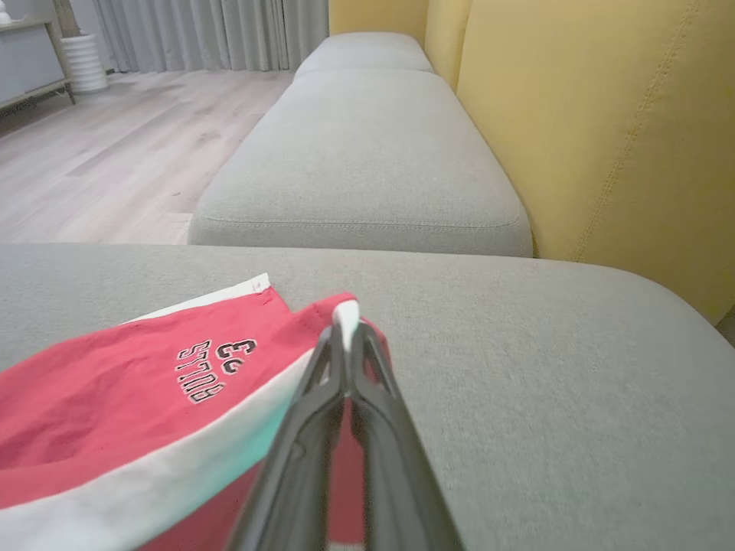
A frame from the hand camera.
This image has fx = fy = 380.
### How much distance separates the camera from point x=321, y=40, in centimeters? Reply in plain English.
The z-distance from the camera to point x=321, y=40 is 326.2 centimeters.

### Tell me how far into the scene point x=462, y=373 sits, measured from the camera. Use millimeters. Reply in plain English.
From the viewpoint of this photo, point x=462, y=373 is 294 millimeters away.

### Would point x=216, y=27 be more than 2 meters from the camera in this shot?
yes

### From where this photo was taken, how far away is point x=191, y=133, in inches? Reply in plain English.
The estimated depth of point x=191, y=133 from the camera is 77.7 inches.

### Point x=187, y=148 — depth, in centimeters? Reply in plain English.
The estimated depth of point x=187, y=148 from the camera is 180.5 centimeters.

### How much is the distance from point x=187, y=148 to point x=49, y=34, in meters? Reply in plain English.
Straight-line distance, point x=187, y=148 to point x=49, y=34: 1.512 meters.

